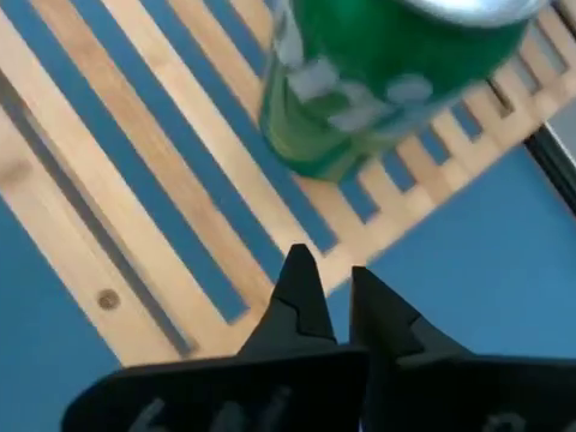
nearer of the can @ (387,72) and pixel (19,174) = The can @ (387,72)
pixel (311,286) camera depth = 9 cm
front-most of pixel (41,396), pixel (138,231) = Pixel (138,231)
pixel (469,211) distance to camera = 39 cm
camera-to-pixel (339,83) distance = 12 cm
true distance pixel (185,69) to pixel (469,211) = 31 cm
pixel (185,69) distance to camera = 19 cm
